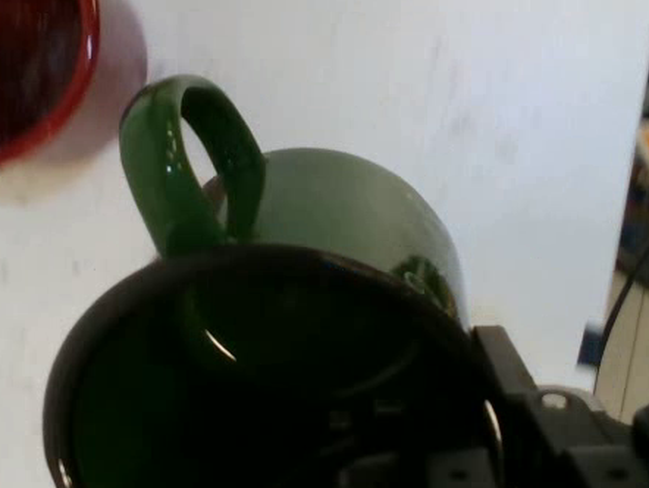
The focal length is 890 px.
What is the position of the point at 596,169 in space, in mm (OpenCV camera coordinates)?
(108, -29, 355)

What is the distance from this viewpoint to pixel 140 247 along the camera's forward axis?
0.369 m

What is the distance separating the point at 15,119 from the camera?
0.366 meters

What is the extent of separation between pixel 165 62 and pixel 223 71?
2.5cm

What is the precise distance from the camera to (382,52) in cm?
35.9

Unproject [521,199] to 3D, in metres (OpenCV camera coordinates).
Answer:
(0.079, -0.018, 0.358)

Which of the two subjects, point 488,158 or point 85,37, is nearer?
point 85,37

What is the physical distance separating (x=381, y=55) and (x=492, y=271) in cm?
9.9

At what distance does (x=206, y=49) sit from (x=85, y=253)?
0.325 feet

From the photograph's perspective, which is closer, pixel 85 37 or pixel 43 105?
pixel 85 37

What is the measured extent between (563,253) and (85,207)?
0.196 meters

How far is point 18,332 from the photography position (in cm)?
37.5

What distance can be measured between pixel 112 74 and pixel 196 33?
3.9cm

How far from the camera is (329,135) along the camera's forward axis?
36.2 centimetres

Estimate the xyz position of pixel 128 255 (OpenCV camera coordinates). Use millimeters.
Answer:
(-82, 5, 370)

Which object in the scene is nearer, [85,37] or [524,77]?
[85,37]

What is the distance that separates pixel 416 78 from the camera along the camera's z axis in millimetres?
359

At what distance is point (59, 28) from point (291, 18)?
0.095 meters

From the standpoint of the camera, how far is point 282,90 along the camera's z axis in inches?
14.27

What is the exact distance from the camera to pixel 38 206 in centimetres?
37.1

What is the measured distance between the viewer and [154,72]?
0.365 metres
